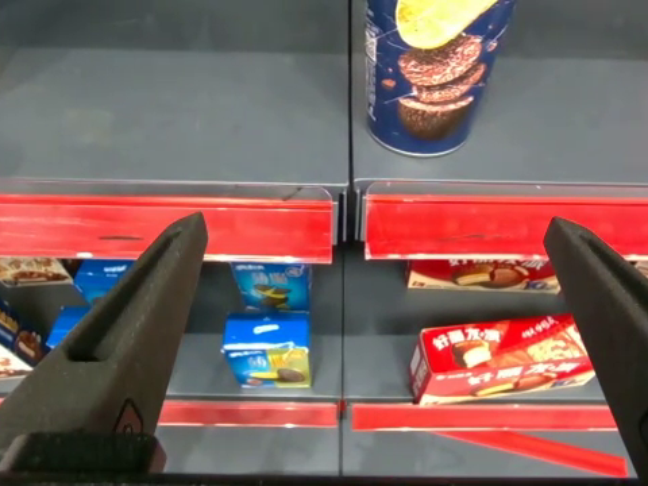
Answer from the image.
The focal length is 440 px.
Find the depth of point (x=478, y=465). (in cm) 83.3
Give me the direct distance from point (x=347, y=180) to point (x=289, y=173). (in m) 0.036
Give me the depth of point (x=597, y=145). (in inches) 10.9
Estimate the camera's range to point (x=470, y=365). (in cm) 49.8
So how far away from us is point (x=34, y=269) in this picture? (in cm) 64.7
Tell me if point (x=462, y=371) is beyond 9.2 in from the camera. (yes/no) yes
